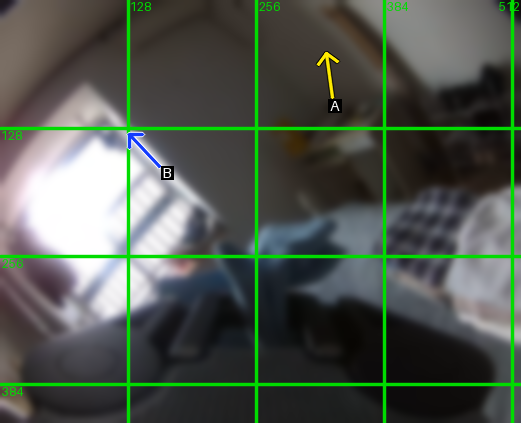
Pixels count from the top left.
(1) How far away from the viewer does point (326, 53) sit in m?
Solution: about 1.28 m
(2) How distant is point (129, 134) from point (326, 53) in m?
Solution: about 1.55 m
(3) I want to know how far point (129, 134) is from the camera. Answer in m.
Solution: about 1.62 m
